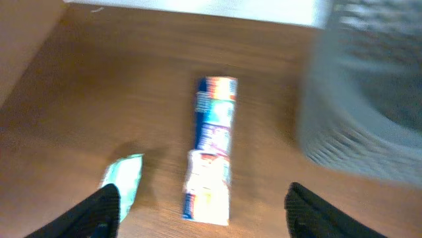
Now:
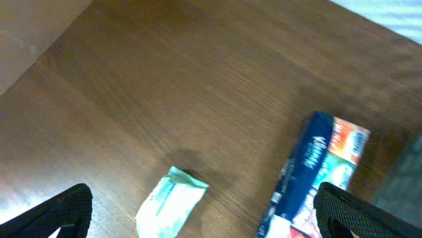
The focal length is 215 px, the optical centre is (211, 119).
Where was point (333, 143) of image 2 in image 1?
[211, 92]
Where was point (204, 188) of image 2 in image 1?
[138, 156]
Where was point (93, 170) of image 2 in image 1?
[58, 187]
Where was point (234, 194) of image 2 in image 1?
[169, 159]
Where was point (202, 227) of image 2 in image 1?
[153, 191]
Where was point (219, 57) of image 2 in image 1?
[132, 73]
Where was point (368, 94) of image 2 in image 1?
[238, 60]
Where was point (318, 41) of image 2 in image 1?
[196, 40]
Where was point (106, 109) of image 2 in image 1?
[57, 140]
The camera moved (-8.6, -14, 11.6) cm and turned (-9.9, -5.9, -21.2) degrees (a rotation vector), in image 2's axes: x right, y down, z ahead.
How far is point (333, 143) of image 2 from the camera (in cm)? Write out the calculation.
Match in image 1: (211, 92)
Lens distortion: small
Without the rotation = (211, 92) rotated by (9.9, 5.9, 21.2) degrees = (250, 60)
Disparity in x = 250 − 333 = -83 px
Pixels from centre = 250 − 211 = 39 px
Depth = (focal length × move right − pixels from centre × move ahead) ÷ disparity = (215 × (-8.6) − 39 × 11.6) ÷ (-83) = (-1849 − 452.4) ÷ (-83) = -2301.4 ÷ (-83) = 27.7 cm
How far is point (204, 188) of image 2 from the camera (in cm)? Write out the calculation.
Match in image 1: (138, 156)
Lens distortion: small
Without the rotation = (138, 156) rotated by (9.9, 5.9, 21.2) degrees = (160, 95)
Disparity in y = 95 − 188 = -93 px
Pixels from centre = 95 − 119 = -24 px
Depth = (focal length × move down − pixels from centre × move ahead) ÷ disparity = (215 × (-14) − (-24) × 11.6) ÷ (-93) = (-3010 − (-278.4)) ÷ (-93) = -2731.6 ÷ (-93) = 29.4 cm
